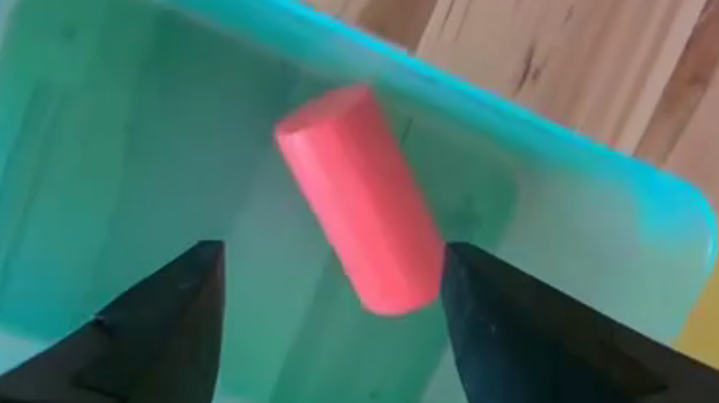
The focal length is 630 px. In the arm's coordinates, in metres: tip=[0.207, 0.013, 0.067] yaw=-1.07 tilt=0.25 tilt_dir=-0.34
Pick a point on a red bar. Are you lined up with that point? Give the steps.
Red bar: at (363, 198)
Spot straight below the gripper: (270, 176)
Error right in the image ≈ 0.021 m
Error up in the image ≈ -0.001 m
Image right, in the arm's axes = (cos(yaw), sin(yaw)) = (cos(-1.07), sin(-1.07)) = (0.480, -0.877)
Image up, in the arm's axes = (-sin(yaw), cos(yaw)) = (0.877, 0.480)
Move = error right × image right + error up × image up = 0.021 × (0.480, -0.877) + (-0.001) × (0.877, 0.480) = (0.009, -0.019) m
Goal = tip + move = (0.207, 0.013) + (0.009, -0.019) = (0.216, -0.006) m
Length of the move = √(0.009² + (-0.019)²) = 0.021 m
Lined up (within 0.02 m)? 0.021 ≥ 0.02, so no
